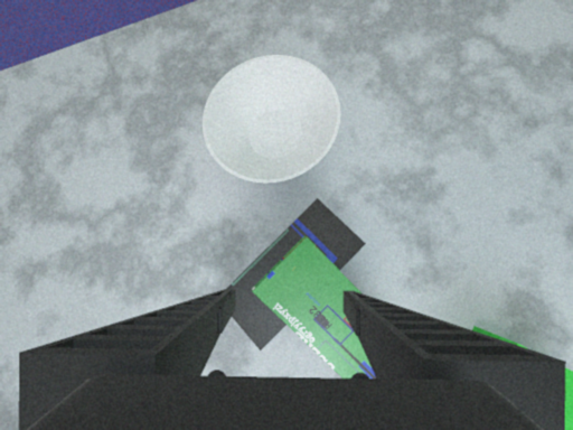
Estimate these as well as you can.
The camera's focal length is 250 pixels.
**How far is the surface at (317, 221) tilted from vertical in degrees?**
90

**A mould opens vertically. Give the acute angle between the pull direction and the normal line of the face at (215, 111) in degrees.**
46

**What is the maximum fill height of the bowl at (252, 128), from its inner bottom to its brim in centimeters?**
3.4

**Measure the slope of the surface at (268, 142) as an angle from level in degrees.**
0

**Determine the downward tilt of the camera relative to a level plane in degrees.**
78

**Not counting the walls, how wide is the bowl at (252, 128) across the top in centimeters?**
12.5

